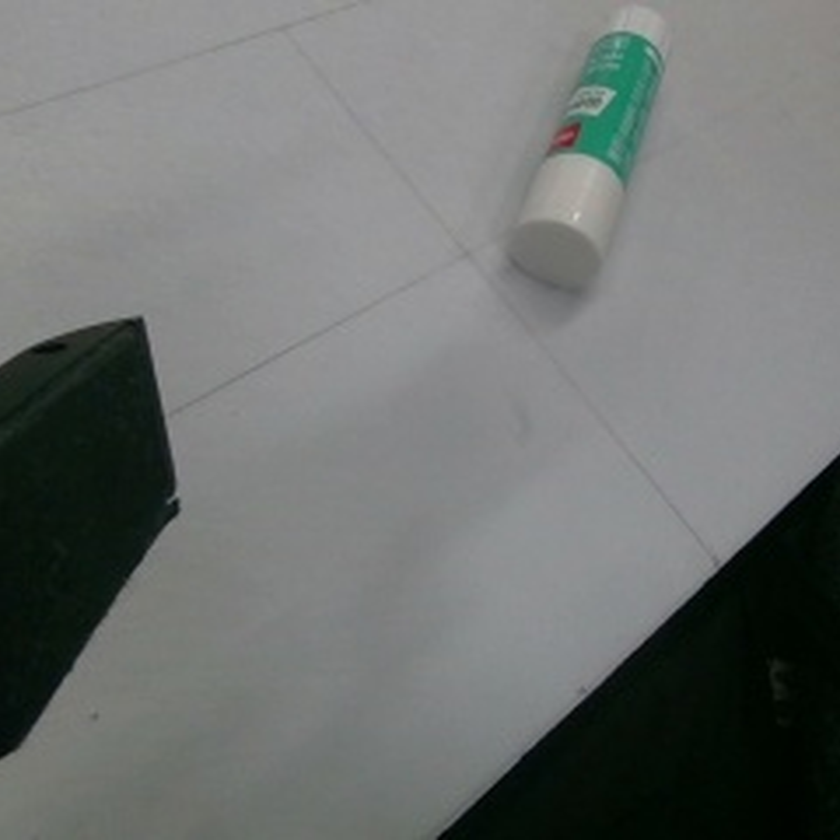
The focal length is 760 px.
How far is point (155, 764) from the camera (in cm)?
14.5
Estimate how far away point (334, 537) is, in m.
0.171
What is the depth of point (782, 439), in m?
0.216
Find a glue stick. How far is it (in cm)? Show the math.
Location: (572, 204)
Edges: (559, 130), (630, 159)
Apparent span = sqrt((630 - 559)**2 + (159 - 130)**2) = 77 px
True span ~ 2.1 cm
Depth = focal length * true span / apparent span = 760 * 2.1 / 77 = 20.7 cm
